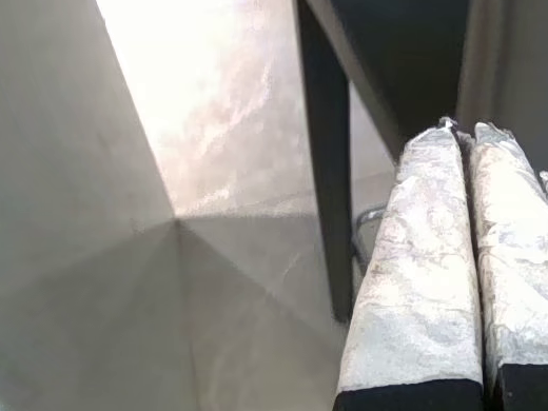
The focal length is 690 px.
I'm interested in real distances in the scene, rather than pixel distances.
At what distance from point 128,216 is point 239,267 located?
317 millimetres

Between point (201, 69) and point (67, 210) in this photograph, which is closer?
point (67, 210)

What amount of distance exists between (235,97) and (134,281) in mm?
704

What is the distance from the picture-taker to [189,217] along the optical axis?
1.162 m

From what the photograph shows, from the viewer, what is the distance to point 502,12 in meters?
0.183

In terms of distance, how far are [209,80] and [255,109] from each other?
5.48 inches

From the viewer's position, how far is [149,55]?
1518 millimetres

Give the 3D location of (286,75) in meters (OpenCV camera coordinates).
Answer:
(0.028, -0.267, 1.422)

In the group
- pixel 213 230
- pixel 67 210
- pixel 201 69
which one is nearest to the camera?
pixel 67 210

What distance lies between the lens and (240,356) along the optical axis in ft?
3.151

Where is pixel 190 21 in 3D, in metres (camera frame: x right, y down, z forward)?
(-0.184, -0.417, 1.603)

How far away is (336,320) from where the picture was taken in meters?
0.978

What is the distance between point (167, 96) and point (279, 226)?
433mm

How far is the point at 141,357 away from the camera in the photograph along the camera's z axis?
698 millimetres

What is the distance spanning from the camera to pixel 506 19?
184 mm

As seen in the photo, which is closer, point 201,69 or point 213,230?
point 213,230

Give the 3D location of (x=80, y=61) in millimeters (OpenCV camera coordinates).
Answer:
(-191, -145, 733)

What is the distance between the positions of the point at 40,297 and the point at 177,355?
45.4cm

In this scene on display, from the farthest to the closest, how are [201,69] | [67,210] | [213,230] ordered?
[201,69]
[213,230]
[67,210]

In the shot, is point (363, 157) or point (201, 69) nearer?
point (363, 157)

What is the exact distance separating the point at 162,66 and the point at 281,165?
0.415m

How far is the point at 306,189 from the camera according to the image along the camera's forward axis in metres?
1.179

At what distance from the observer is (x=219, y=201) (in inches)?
46.49
